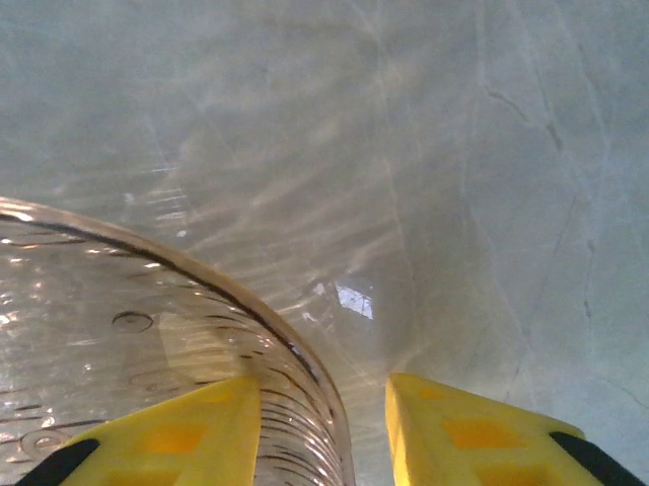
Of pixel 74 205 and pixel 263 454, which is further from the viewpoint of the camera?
pixel 263 454

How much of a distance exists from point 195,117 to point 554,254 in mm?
68

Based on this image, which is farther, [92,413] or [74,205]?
[92,413]

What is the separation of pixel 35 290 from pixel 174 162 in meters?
0.041

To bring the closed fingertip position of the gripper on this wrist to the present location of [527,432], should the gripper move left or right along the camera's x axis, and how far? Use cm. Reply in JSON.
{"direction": "right", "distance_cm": 3.3}

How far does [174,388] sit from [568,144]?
0.306 feet

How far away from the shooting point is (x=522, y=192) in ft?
0.220

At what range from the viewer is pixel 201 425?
0.226 ft

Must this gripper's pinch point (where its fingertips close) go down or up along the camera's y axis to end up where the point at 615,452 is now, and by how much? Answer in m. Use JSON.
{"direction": "down", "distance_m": 0.020}

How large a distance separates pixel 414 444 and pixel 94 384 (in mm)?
70

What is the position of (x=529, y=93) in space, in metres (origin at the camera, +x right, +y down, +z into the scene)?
(0.032, -0.023, 0.059)

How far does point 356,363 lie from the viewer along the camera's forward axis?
0.089 m

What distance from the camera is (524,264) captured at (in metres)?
0.075

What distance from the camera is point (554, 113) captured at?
60 millimetres

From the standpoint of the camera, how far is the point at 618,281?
7.6 centimetres

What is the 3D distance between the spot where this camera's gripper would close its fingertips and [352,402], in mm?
8

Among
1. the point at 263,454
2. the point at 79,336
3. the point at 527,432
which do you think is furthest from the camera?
the point at 263,454

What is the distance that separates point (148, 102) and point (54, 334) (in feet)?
0.181

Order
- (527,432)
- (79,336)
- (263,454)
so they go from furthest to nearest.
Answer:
1. (263,454)
2. (79,336)
3. (527,432)

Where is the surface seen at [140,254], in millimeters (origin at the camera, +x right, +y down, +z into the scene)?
(-34, 2, 75)

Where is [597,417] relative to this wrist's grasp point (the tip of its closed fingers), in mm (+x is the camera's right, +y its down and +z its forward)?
(68, 8, 4)

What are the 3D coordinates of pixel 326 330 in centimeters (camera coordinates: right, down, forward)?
(0.2, 1.8, 8.4)

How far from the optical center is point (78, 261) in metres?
0.075

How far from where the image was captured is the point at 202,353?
8.7cm

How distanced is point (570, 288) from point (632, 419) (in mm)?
49

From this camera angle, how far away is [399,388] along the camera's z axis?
82 millimetres
